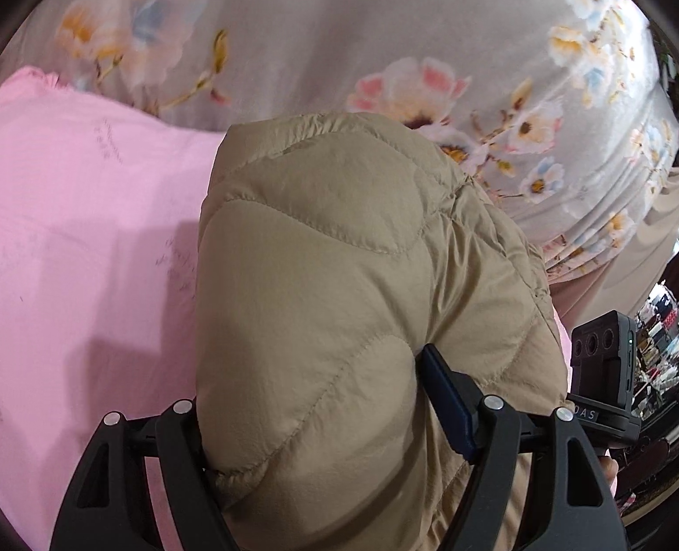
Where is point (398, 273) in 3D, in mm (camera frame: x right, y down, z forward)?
(23, -1, 104)

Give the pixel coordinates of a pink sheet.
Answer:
(73, 212)

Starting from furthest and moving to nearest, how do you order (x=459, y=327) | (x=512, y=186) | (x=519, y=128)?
(x=512, y=186) > (x=519, y=128) > (x=459, y=327)

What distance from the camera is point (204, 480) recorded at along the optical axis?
47 millimetres

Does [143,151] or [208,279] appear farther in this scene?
[143,151]

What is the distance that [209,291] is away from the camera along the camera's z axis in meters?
0.087

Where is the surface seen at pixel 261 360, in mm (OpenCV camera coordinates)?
(-22, 24, 73)

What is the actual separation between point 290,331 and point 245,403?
2.6 cm

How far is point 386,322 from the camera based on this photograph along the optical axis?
0.313 feet

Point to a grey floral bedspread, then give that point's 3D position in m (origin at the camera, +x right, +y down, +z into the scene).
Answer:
[380,50], at (0.060, -0.322, 0.285)

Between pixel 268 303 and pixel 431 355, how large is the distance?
66mm

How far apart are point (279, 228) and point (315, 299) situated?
0.029 metres

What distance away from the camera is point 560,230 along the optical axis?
66.6 cm

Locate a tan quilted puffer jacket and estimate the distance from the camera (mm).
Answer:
[336, 278], 89 mm

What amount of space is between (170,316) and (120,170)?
18.1 cm

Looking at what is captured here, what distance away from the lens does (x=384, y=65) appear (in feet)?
1.009

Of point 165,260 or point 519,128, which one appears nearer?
point 165,260

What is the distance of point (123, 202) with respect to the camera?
190 mm

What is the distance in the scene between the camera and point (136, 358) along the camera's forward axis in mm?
136

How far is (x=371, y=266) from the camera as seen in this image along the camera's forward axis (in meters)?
0.098
